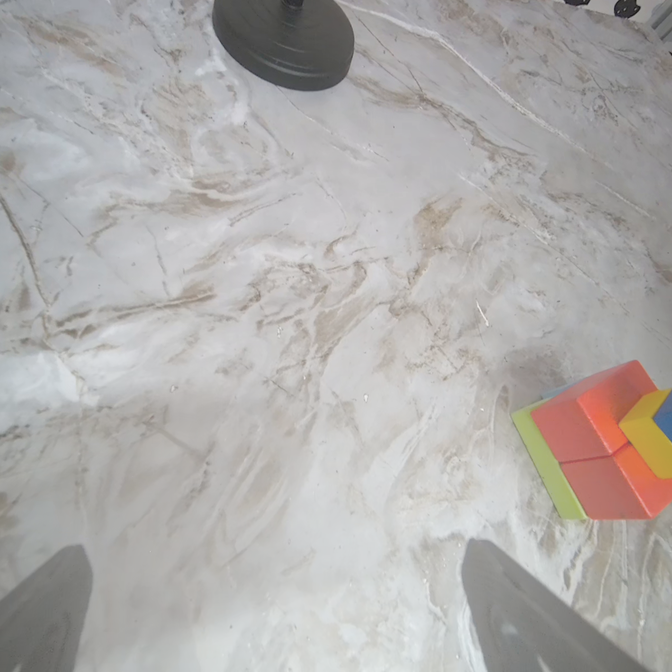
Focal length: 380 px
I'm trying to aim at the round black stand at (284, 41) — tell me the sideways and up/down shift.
Adjust 0.007 m to the right and 0.156 m up.

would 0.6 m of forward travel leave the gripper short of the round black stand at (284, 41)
No.

